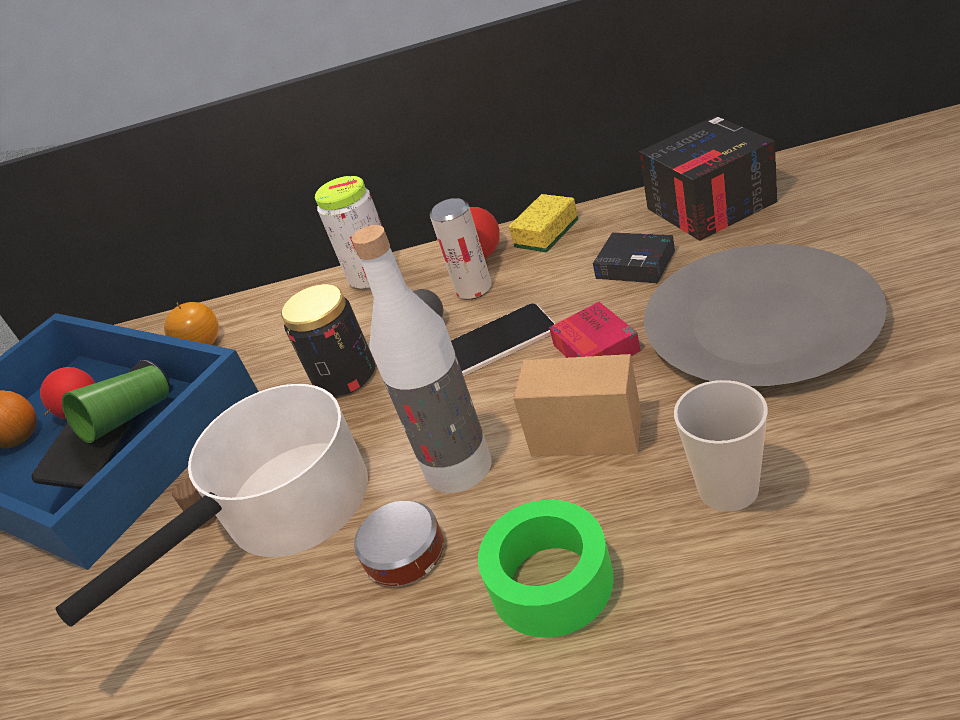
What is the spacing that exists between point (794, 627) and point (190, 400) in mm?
721

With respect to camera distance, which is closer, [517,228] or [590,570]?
[590,570]

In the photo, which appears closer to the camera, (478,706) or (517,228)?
(478,706)

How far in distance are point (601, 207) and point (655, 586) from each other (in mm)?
678

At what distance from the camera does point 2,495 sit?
0.970m

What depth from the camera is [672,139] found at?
3.873 feet

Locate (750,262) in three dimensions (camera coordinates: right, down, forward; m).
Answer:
(0.336, -0.121, 1.053)

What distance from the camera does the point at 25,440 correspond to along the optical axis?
1.161 metres

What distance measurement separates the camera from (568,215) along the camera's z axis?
1.237 meters

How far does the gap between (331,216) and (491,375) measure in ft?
1.131

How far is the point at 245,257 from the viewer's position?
63.39 inches

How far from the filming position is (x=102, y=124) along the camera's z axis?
4.731 metres

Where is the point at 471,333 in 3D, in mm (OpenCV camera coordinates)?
(-11, -34, 1096)

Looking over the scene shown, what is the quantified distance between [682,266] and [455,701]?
0.635 m

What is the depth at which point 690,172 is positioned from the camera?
3.605 ft

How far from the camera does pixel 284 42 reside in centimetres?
405.7

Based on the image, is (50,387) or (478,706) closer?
(478,706)
